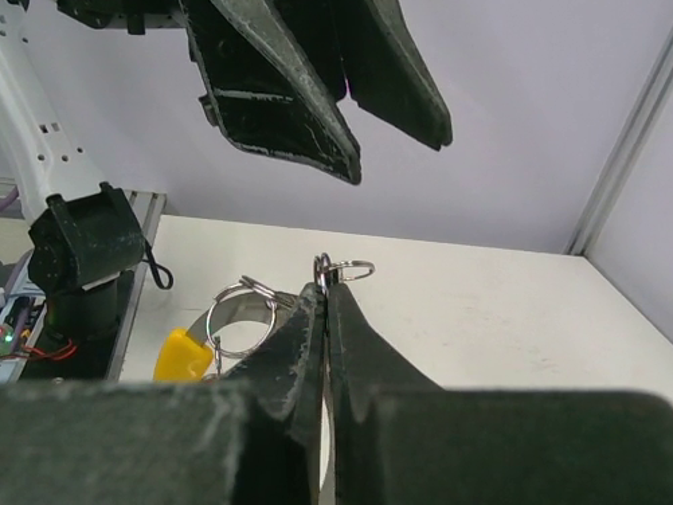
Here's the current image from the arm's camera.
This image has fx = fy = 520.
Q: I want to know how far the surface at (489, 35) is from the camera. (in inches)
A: 28.9 in
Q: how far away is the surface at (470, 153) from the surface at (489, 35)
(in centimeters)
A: 18.0 cm
